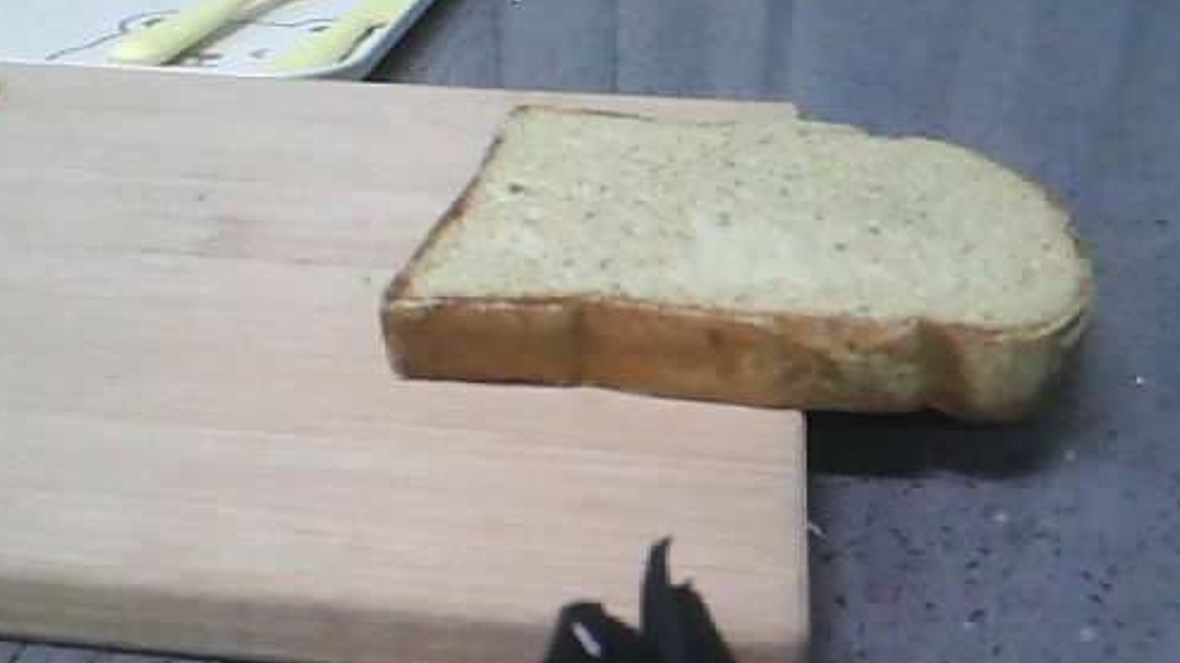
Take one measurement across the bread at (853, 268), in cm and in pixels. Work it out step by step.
True size ~ 14.0 cm
Opposite edges: (431, 233), (1092, 289)
Apparent size = sqrt((1092 - 431)**2 + (289 - 233)**2) = 663 px
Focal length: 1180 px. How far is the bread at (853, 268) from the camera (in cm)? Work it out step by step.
Depth = focal length * true size / apparent size = 1180 * 14.0 / 663 = 24.9 cm
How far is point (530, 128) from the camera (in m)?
0.317
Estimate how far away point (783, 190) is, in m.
0.283
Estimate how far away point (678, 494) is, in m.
0.210
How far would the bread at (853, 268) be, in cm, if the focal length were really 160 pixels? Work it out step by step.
Depth = focal length * true size / apparent size = 160 * 14.0 / 663 = 3.4 cm
